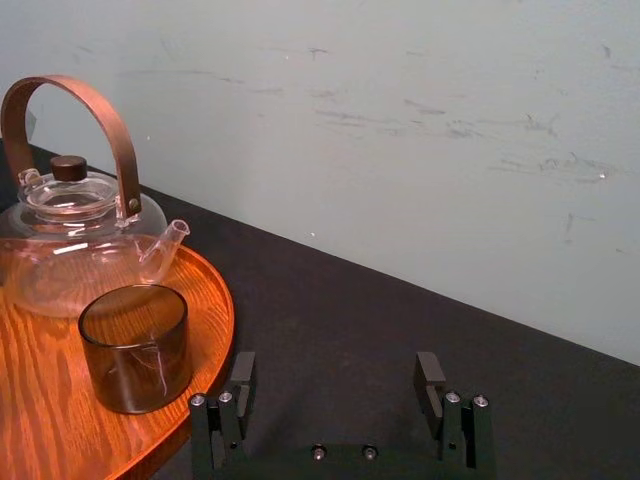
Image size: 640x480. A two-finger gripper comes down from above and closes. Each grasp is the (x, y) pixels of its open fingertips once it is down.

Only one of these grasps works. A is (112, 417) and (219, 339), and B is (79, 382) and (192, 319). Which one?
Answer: B

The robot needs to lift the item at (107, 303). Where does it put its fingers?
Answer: [[64, 361], [204, 330]]

